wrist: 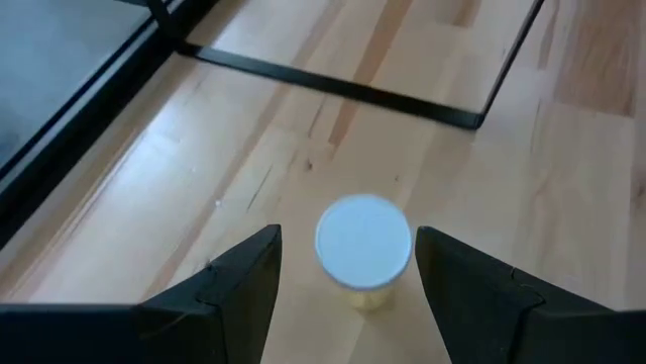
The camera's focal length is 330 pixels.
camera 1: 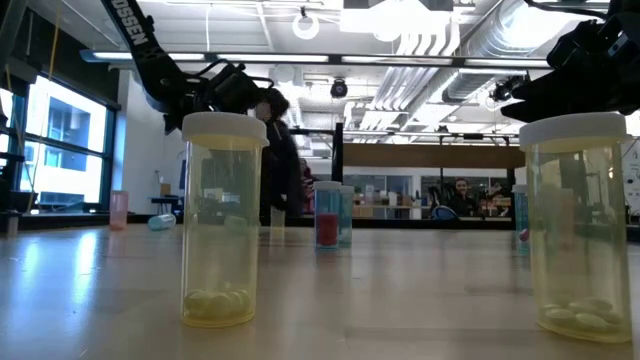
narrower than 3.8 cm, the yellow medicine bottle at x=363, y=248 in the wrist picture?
yes

